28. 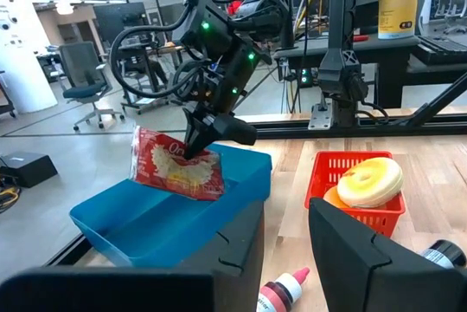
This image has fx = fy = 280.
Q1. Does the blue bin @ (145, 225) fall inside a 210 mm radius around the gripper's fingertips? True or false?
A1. false

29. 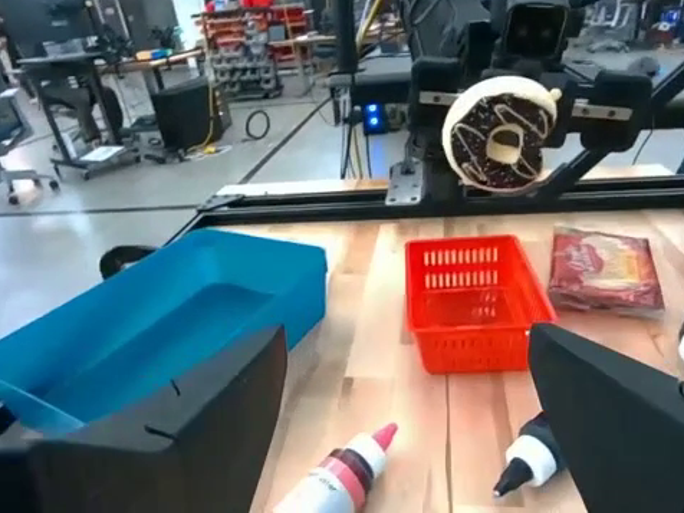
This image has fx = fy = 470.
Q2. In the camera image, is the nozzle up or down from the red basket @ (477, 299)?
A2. down

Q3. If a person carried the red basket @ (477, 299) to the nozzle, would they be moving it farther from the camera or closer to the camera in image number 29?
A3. closer

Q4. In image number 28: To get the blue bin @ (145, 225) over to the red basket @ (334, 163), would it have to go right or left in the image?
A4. right

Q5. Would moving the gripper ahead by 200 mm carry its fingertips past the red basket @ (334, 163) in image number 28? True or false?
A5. false

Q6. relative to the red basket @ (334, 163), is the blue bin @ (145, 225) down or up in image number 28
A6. down

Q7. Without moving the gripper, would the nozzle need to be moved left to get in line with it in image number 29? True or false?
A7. true

